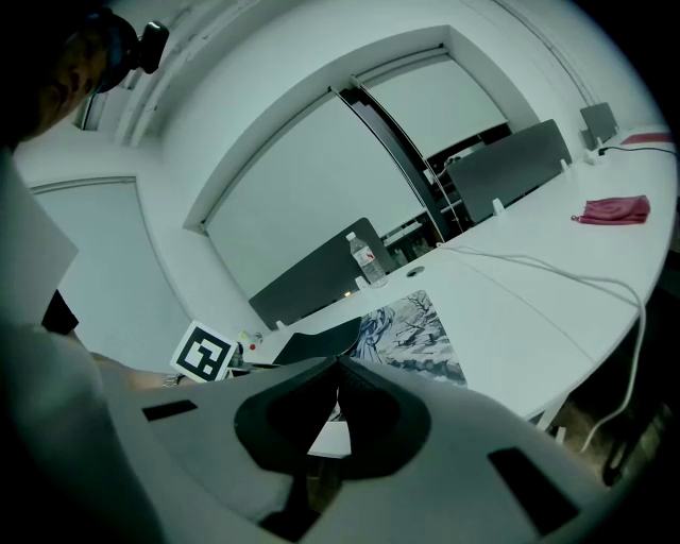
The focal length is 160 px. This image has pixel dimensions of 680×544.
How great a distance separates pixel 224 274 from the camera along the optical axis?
1064 mm

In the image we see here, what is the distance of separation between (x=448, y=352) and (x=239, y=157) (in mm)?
1220

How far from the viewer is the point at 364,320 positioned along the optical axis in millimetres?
442

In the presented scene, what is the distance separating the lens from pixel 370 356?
0.297 m

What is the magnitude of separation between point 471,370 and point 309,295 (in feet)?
2.237

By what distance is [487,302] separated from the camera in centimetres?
21.8

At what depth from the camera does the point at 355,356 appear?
0.322m

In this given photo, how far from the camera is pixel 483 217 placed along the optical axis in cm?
47.5

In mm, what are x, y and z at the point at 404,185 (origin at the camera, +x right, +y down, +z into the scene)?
(314, -440, 684)

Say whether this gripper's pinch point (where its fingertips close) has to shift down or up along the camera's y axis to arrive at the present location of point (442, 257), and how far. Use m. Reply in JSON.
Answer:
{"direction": "up", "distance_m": 0.115}

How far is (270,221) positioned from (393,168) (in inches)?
28.69

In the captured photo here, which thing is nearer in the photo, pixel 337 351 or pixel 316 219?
pixel 337 351

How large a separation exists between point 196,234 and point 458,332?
1.550m

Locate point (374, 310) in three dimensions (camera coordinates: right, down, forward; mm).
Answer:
(103, 101, 457)

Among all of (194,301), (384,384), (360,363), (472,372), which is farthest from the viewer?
(194,301)

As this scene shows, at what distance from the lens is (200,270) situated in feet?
2.958

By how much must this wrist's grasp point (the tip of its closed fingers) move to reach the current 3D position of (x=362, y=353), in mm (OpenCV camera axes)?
(57, 110, 212)

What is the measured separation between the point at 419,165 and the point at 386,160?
0.631 ft

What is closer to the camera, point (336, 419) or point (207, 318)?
point (336, 419)

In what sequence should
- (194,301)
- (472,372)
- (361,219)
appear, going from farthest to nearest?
(194,301)
(361,219)
(472,372)

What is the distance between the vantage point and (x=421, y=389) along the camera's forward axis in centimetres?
6.2

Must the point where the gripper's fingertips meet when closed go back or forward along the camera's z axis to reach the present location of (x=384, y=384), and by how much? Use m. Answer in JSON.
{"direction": "back", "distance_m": 0.036}

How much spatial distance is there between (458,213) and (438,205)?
0.391 feet

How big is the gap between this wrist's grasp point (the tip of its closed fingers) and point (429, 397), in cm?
7.0

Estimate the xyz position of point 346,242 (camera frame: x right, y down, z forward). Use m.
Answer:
(0.031, -0.134, 0.634)

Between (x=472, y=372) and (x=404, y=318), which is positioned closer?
(x=472, y=372)

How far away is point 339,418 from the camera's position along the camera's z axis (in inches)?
7.86
